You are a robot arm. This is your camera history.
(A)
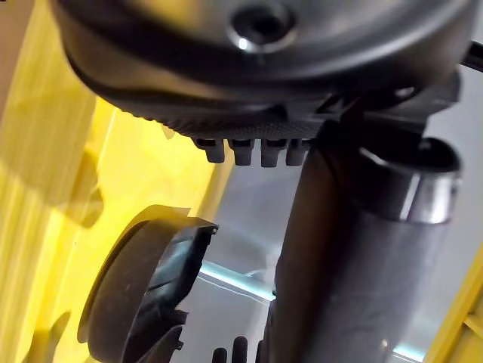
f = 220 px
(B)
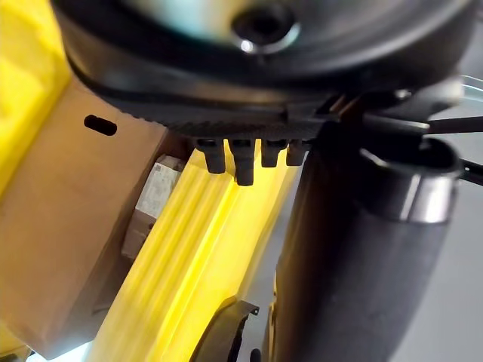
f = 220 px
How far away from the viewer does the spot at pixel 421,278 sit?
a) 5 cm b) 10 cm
a)
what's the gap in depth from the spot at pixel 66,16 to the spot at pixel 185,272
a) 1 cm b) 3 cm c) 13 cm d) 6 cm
c)
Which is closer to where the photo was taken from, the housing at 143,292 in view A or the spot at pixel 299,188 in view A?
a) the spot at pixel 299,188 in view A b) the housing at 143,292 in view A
a)
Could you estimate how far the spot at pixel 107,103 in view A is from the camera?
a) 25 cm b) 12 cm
b)
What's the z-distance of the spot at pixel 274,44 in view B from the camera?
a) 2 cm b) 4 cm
b)
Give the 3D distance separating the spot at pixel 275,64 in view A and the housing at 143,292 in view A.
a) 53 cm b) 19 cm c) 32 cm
b)
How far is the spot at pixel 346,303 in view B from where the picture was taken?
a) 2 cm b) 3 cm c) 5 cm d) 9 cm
c)
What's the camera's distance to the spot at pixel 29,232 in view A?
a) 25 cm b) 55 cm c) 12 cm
c)
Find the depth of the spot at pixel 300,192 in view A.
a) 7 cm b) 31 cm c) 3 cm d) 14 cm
a)
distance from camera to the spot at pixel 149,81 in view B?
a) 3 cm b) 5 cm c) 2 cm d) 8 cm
b)
